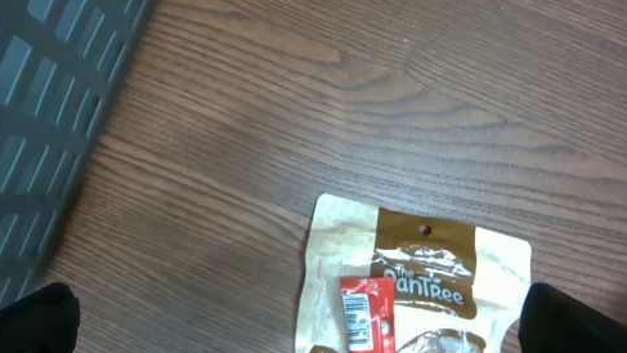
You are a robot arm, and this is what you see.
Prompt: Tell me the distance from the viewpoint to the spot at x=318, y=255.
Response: About 28.5 cm.

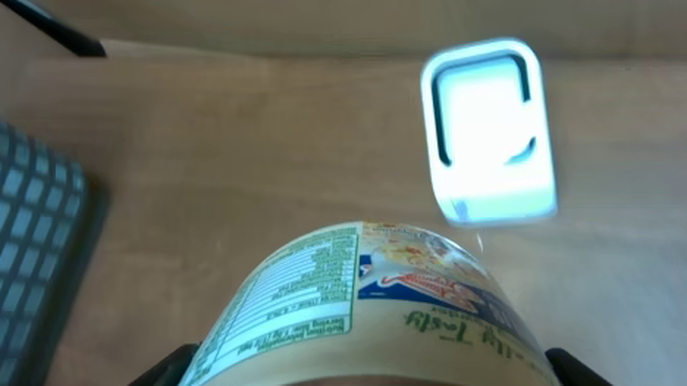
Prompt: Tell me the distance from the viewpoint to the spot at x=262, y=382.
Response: About 6.4 cm.

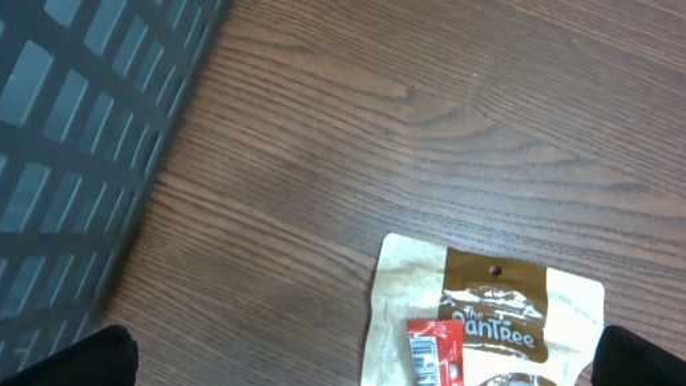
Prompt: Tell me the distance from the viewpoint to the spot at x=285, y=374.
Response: About 28.5 cm.

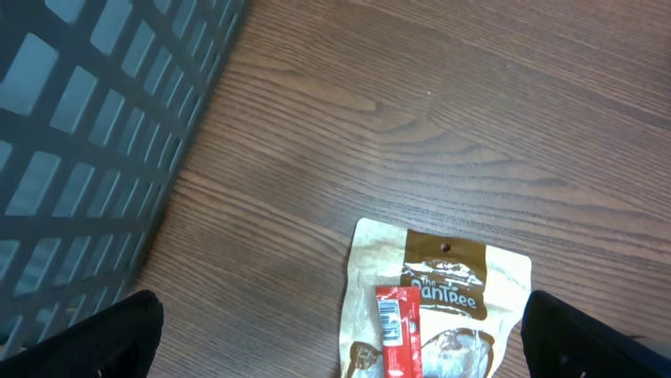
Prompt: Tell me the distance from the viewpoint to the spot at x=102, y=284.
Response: About 22.2 cm.

